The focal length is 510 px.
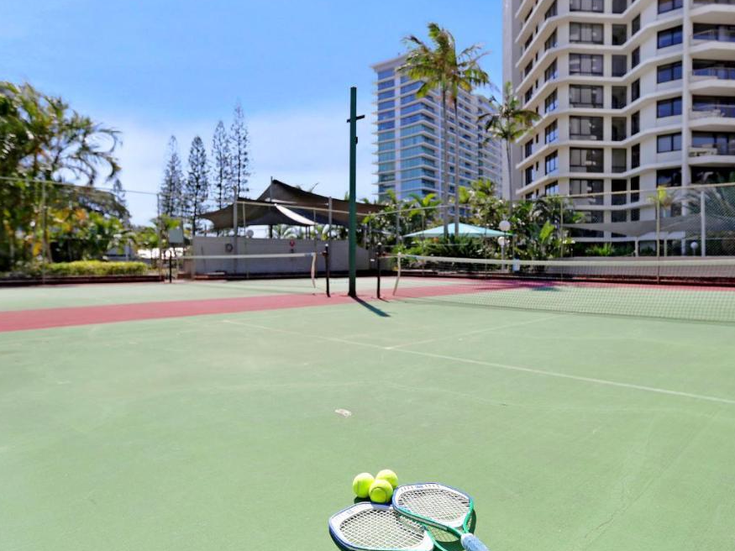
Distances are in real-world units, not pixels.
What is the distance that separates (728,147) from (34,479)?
156 ft

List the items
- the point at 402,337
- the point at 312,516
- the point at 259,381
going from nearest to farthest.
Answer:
the point at 312,516 < the point at 259,381 < the point at 402,337

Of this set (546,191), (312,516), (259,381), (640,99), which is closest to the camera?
(312,516)

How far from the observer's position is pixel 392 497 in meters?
2.41

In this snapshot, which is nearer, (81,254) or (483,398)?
(483,398)

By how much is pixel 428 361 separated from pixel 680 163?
42024mm

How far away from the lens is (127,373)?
17.9 feet

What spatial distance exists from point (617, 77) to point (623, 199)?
1251 cm

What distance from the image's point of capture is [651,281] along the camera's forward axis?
1748 centimetres

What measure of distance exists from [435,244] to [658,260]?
10932 millimetres

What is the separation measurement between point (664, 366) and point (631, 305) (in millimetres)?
7018

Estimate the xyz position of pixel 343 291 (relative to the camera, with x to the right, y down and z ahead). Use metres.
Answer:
(-0.71, 0.50, 16.61)

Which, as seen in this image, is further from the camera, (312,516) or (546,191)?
(546,191)

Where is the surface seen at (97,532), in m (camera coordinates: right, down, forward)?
(-1.15, 1.11, 2.37)

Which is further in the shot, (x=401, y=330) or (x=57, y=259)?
(x=57, y=259)

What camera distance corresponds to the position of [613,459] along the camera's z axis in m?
2.88

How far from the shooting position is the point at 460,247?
24.2 m

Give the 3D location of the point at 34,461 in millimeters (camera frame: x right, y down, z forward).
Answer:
(-1910, 1078, 3221)

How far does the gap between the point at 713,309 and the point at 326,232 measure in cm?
2867

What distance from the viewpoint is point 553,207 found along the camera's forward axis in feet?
79.6

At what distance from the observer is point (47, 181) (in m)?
22.6

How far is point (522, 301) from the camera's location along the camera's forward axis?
12.6 metres

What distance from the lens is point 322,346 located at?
673 centimetres
